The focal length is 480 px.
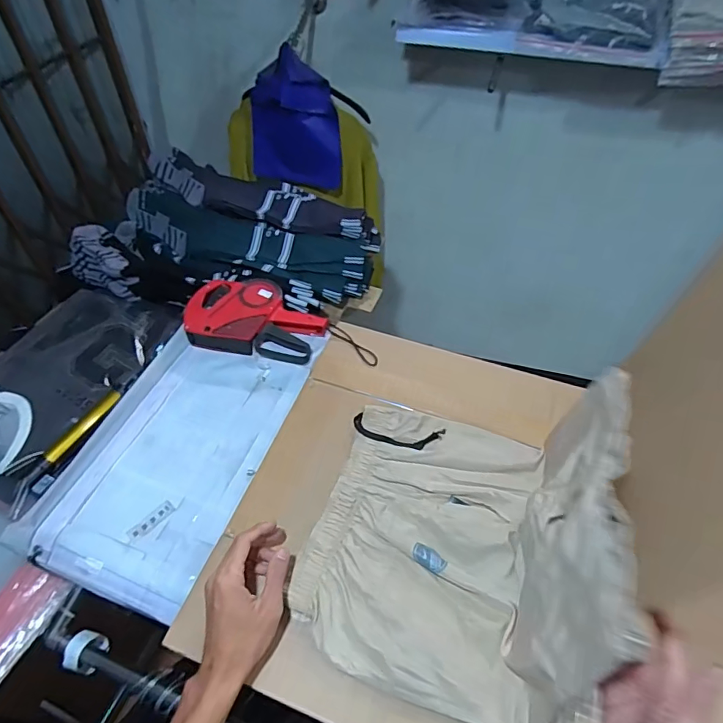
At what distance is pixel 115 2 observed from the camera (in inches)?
65.96

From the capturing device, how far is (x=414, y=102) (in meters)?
1.549

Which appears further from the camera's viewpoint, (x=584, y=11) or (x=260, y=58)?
(x=260, y=58)

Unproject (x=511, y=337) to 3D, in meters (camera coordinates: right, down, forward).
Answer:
(0.566, -0.091, 1.829)

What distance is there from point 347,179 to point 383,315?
0.601 metres

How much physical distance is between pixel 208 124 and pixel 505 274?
3.898 ft

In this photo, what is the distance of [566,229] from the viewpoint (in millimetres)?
1624

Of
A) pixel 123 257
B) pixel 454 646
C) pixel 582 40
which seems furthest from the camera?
pixel 582 40

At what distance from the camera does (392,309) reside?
1.914 m

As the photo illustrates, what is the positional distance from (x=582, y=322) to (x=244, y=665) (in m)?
1.567

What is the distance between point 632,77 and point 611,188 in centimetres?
30.3

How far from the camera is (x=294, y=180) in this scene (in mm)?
1477

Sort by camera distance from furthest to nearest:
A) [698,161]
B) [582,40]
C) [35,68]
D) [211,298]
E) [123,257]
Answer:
[35,68] → [698,161] → [582,40] → [123,257] → [211,298]

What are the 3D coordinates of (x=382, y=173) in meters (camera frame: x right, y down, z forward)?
(0.074, -0.661, 1.698)

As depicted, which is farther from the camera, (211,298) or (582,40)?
(582,40)

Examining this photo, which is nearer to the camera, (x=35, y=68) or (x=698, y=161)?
(x=698, y=161)

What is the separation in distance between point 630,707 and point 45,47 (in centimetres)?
222.3

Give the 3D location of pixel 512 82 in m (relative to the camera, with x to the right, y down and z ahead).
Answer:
(0.445, -0.824, 1.426)

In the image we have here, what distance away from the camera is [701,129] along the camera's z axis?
1.352 meters

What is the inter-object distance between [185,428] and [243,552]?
24.7cm

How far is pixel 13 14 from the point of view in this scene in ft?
4.962

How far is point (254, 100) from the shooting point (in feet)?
4.420

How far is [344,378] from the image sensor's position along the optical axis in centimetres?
74.2
